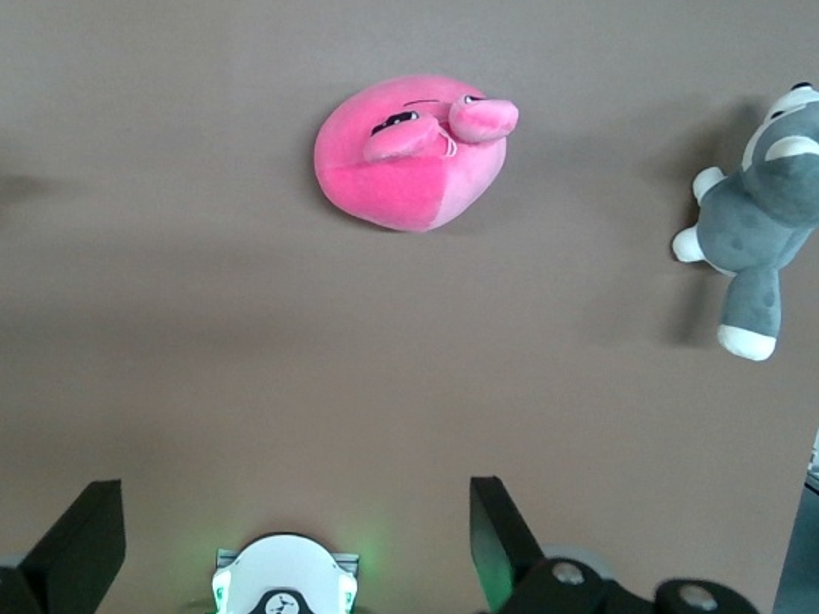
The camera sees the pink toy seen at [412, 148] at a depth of 49.4 cm.
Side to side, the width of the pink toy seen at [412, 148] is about 17.2 cm.
